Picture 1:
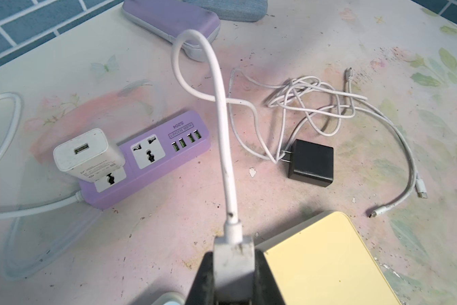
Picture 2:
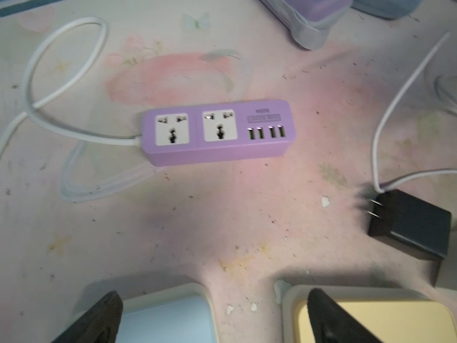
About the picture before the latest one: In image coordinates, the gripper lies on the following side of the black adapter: left.
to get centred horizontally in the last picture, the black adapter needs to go left.
